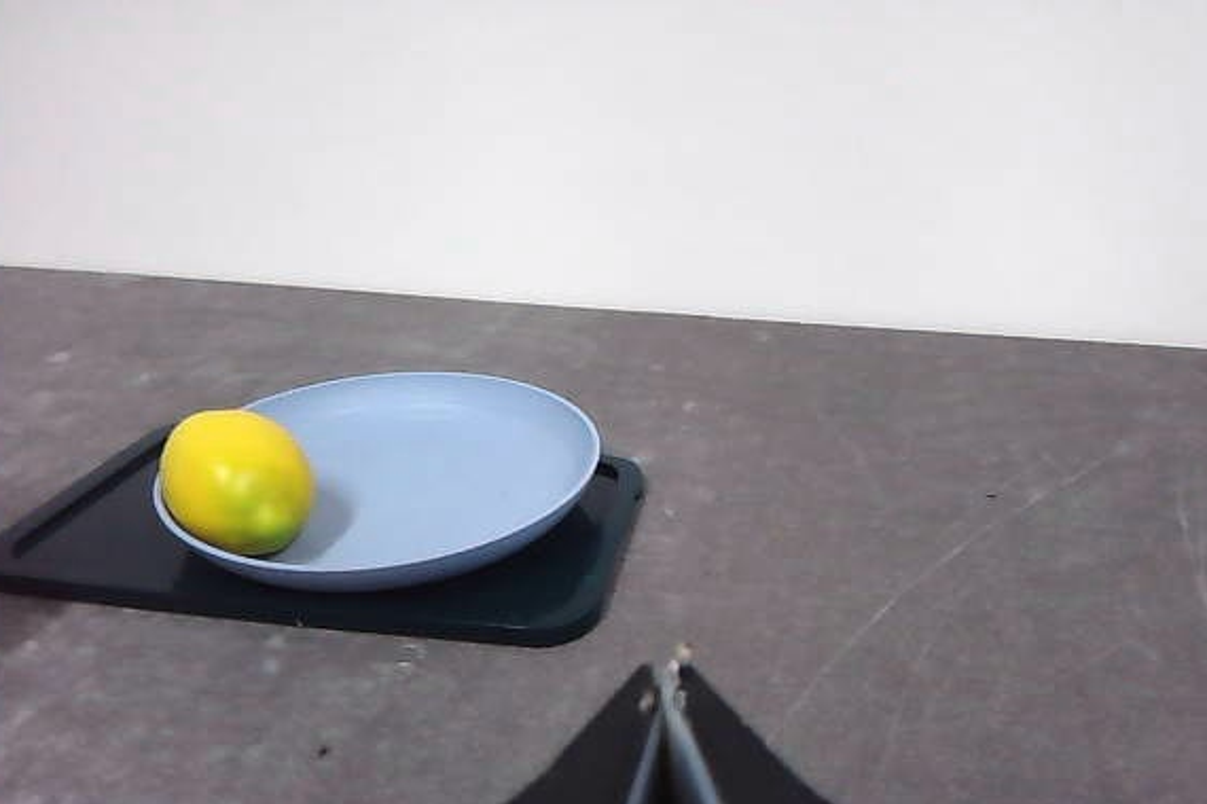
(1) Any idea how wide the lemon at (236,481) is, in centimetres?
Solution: 6.4 cm wide.
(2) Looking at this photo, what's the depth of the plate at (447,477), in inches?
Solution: About 18.9 in.
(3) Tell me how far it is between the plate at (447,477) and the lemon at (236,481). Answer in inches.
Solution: The distance is about 4.4 in.
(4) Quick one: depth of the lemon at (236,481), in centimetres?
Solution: Somewhere near 39.0 cm.
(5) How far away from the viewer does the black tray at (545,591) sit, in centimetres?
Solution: Depth: 40.1 cm.
